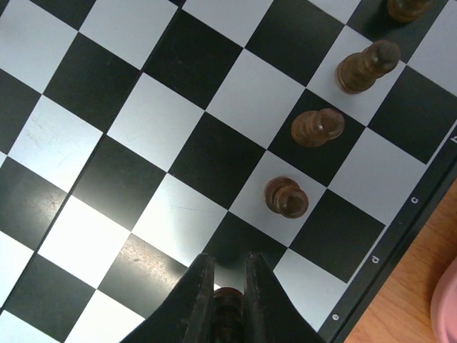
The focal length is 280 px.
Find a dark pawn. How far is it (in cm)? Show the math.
Pixel: (359, 71)
Opposite edges: (339, 86), (395, 44)
Size in pixels = sqrt((395 - 339)^2 + (86 - 44)^2) = 70 px
True size: about 2.7 cm
Depth = focal length * true size / size in pixels = 280 * 2.7 / 70 = 10.8 cm
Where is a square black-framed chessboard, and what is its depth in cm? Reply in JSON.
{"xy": [148, 111], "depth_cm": 12.1}
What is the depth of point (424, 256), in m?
0.141
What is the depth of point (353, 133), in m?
0.121
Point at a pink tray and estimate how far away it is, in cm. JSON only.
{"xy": [443, 311], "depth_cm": 12.8}
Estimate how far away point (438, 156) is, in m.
0.121
